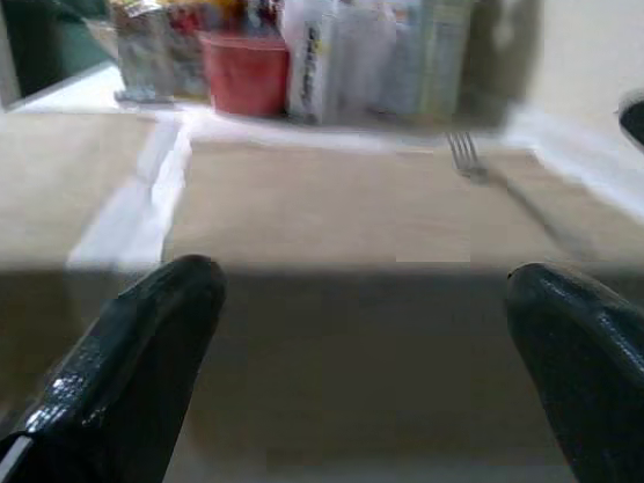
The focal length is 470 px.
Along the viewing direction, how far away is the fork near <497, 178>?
15.8 in from the camera.
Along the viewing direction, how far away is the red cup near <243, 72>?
20.6 in from the camera.
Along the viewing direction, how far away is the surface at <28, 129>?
17.4 in from the camera.
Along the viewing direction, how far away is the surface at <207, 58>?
21.0 in from the camera.
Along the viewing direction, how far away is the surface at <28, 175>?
13.3 in from the camera.
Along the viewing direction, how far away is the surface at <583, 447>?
2.9 in from the camera.
